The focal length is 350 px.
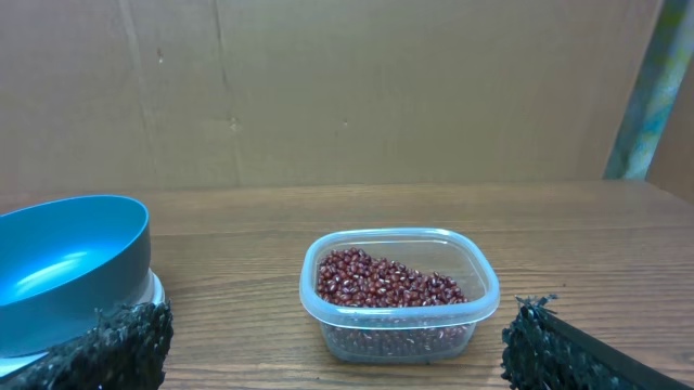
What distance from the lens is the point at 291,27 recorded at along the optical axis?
530 mm

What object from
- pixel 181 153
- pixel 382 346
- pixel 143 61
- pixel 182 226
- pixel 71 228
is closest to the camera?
pixel 382 346

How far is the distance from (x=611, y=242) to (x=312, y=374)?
1.363ft

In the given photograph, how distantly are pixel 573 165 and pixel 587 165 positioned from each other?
0.026 meters

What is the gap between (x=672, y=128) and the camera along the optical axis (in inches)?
22.47

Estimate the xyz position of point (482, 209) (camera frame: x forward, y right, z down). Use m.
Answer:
(0.543, 0.213, 0.025)

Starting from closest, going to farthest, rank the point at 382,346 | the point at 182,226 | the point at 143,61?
the point at 382,346, the point at 182,226, the point at 143,61

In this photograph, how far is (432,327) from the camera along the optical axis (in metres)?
0.256

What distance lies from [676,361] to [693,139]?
1.392 ft

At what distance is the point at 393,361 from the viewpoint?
0.290 metres

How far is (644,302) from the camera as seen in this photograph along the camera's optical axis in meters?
0.354

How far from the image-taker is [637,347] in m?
0.305

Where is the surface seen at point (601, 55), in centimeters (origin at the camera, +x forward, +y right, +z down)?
(54.8, 40.5, -21.7)

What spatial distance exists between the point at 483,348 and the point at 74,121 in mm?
689

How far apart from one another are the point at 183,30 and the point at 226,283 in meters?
0.390

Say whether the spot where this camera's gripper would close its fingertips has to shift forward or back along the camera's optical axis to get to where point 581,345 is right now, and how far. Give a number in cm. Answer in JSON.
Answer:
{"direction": "back", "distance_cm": 2.5}

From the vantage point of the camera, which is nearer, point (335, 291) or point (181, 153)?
point (335, 291)

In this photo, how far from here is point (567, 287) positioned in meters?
0.376

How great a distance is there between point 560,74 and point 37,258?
2.397ft

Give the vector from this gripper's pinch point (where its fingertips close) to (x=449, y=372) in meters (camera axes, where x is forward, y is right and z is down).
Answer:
(0.192, 0.087, 0.112)

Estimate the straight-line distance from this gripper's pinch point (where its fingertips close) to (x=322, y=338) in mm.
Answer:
249

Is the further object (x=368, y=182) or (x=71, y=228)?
(x=368, y=182)

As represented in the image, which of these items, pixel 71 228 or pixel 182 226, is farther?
pixel 182 226

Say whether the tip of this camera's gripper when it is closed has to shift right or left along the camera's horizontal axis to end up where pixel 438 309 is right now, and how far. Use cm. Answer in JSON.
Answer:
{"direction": "right", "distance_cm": 6.8}

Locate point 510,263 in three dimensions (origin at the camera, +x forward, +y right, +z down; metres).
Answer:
(0.416, 0.197, 0.084)

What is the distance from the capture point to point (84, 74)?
55.5 centimetres

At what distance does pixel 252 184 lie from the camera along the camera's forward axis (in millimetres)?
636
